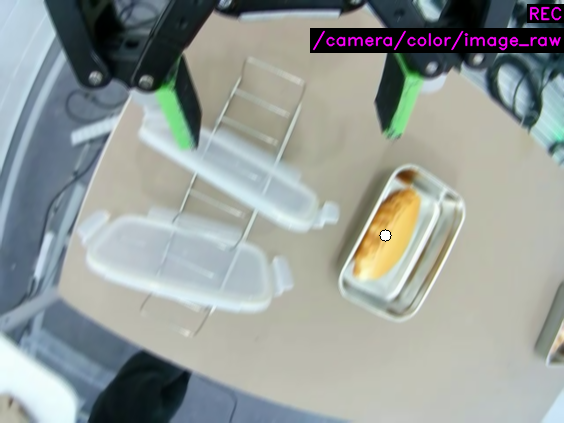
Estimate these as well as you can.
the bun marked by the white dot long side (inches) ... 6
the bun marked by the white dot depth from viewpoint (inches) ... 16
